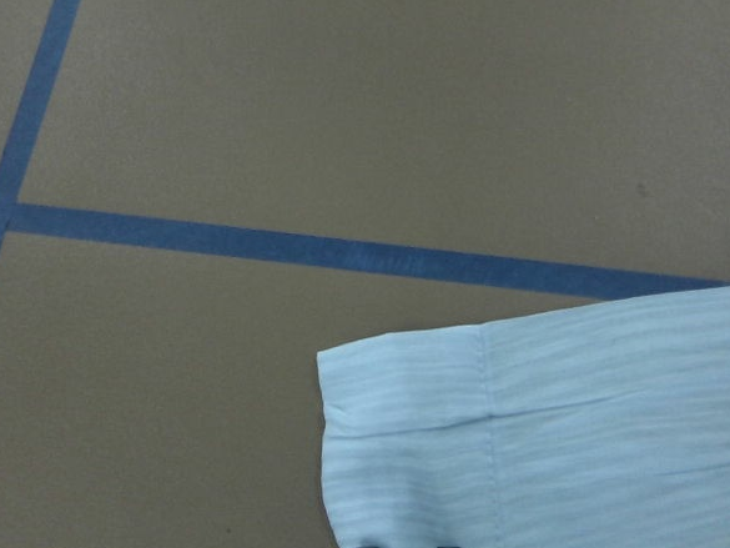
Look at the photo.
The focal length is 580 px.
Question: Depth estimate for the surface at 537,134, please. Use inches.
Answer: Maybe 8 in.

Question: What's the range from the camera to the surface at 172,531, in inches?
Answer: It's about 6 in away.

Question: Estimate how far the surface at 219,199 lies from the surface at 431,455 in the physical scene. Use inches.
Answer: Roughly 4 in.

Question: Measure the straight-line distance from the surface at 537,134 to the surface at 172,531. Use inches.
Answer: They're about 7 in apart.

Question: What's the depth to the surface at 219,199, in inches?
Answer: Close to 8 in.

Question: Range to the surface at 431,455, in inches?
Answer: Roughly 6 in from the viewpoint.

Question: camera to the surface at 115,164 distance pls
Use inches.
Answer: Its depth is about 8 in.

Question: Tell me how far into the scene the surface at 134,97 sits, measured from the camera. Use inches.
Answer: 8 in.

